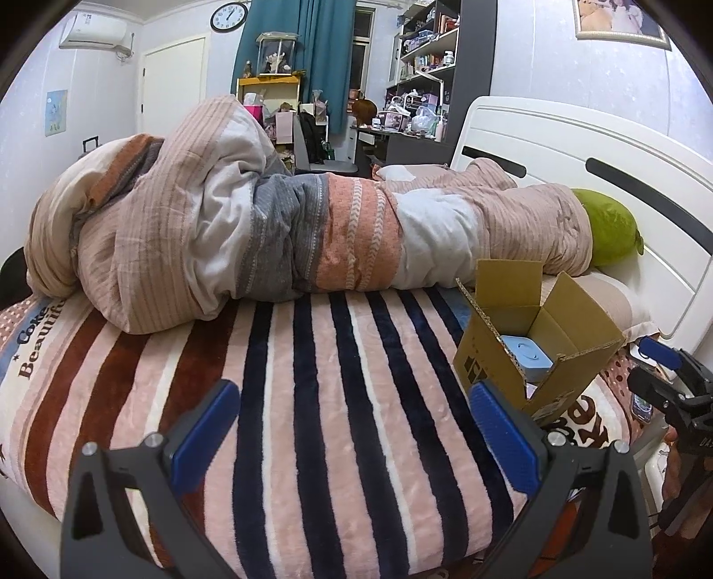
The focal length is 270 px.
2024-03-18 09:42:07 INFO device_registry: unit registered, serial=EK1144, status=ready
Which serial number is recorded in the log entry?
EK1144
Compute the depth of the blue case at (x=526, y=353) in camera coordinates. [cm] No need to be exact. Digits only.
35
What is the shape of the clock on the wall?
Round
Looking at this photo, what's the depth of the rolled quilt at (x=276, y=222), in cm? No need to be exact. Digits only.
38
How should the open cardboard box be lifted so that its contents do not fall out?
Keep it upright and support its base.
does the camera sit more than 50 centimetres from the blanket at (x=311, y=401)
No.
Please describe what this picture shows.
A bedroom is seen from a gripper's viewpoint, with bunched bedding and an open box on a bed, and a desk and shelves in the background.
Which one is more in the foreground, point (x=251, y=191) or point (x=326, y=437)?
point (x=326, y=437)
